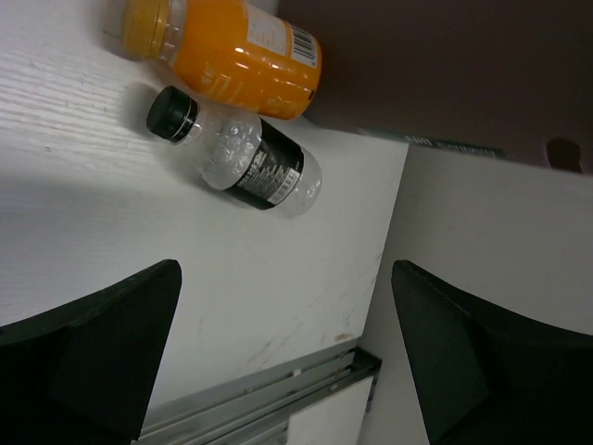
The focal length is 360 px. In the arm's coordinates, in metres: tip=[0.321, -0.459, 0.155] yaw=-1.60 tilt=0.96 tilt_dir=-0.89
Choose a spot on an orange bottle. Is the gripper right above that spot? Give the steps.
Orange bottle: pixel (244, 57)
Going straight down, the gripper lands at: (135, 207)
Offset right in the picture ≈ 0.047 m
Offset up in the picture ≈ 0.090 m
Picture right, in the arm's axes = (cos(yaw), sin(yaw)) = (cos(-1.60), sin(-1.60)) = (-0.029, -1.000)
Picture up, in the arm's axes = (-sin(yaw), cos(yaw)) = (1.000, -0.029)
Move = offset right × picture right + offset up × picture up = 0.047 × (-0.029, -1.000) + 0.090 × (1.000, -0.029) = (0.089, -0.050) m
Target = tip + move = (0.321, -0.459) + (0.089, -0.050) = (0.410, -0.509) m
Distance to move = √(0.089² + (-0.050)²) = 0.102 m
Lined up (within 0.02 m)? 0.102 ≥ 0.02, so no
